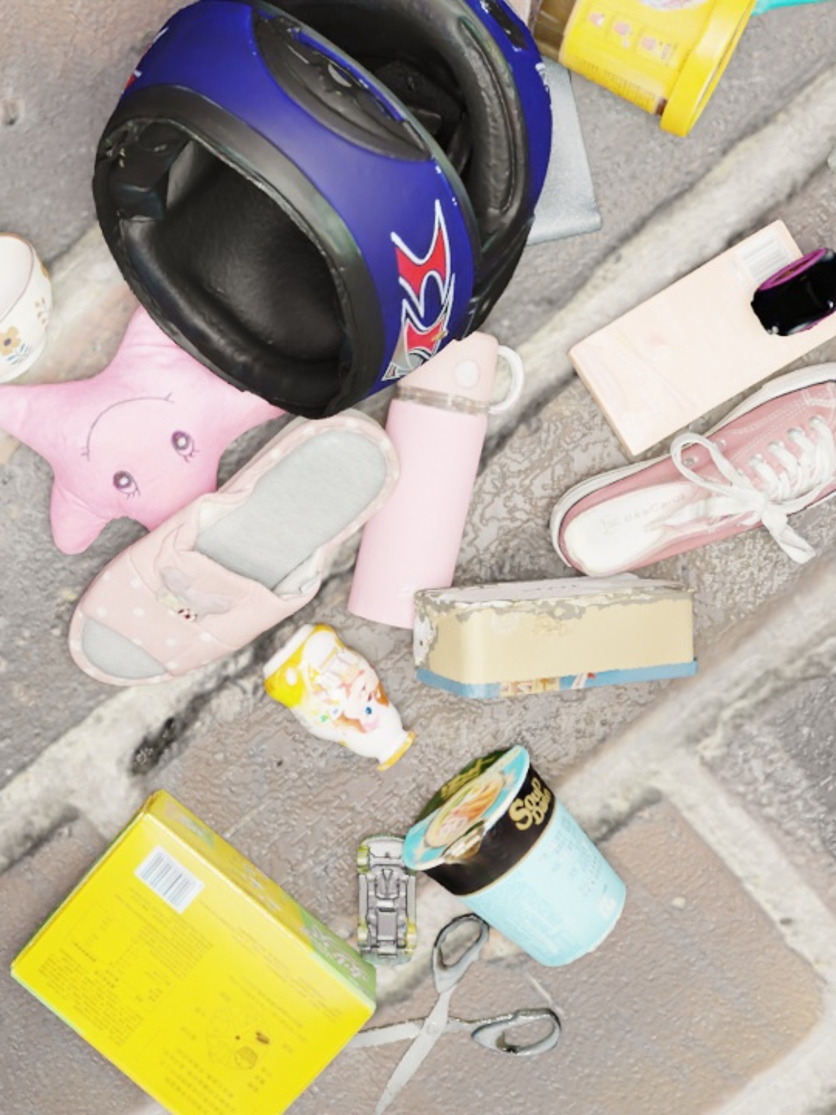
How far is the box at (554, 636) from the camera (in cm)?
91.0
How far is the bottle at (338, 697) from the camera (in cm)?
96.8
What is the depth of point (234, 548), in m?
0.908
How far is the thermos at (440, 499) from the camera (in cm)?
94.8
